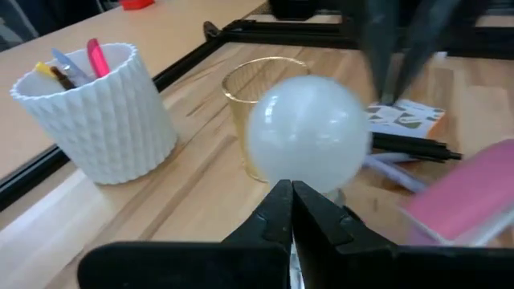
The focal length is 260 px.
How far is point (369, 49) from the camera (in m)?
0.129
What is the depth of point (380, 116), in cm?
31.3
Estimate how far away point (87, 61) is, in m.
0.284
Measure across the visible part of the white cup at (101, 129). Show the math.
Physical size ≈ 11.7 cm
Edge pixels: (76, 76), (126, 182)
Apparent size = √((126 - 76)² + (182 - 76)²) = 117 px
